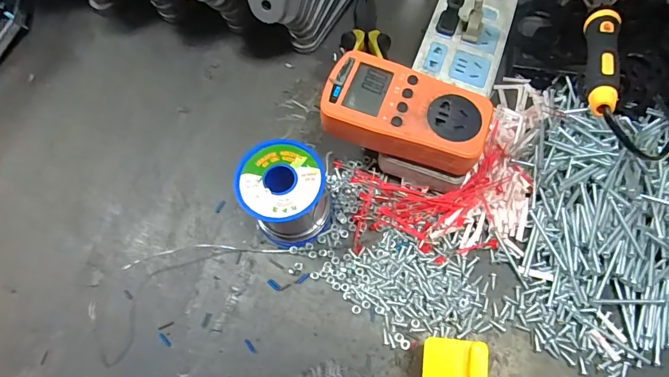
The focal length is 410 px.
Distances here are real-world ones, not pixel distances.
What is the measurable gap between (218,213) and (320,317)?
0.435 feet

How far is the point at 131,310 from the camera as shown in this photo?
1.132ft

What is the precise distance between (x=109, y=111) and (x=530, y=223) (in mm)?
409

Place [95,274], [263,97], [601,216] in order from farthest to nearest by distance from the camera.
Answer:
[263,97] > [95,274] > [601,216]

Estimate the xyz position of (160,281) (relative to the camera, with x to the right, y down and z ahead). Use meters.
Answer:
(-0.142, 0.078, 0.354)

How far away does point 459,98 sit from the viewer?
316 mm

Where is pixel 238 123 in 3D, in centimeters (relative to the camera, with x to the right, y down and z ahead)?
(-8.9, -6.1, 41.0)

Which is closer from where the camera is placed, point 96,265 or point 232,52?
point 96,265

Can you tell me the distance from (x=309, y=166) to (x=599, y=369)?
0.27 m

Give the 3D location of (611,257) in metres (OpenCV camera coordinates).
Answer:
(0.224, 0.056, 0.303)

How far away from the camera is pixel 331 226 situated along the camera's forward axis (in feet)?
1.17

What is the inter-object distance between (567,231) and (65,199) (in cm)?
43.7

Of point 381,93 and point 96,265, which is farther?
point 96,265

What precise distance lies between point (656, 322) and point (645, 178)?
121mm

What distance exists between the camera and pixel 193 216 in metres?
0.37

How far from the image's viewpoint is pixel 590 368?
287mm

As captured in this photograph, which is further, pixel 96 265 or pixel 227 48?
pixel 227 48

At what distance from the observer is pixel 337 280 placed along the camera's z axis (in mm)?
332

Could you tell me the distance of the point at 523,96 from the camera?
39.4 cm

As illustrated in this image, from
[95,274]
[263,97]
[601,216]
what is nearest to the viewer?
[601,216]

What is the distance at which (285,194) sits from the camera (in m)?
0.31

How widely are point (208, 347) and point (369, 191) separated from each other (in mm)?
180

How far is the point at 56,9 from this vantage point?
1.674 ft
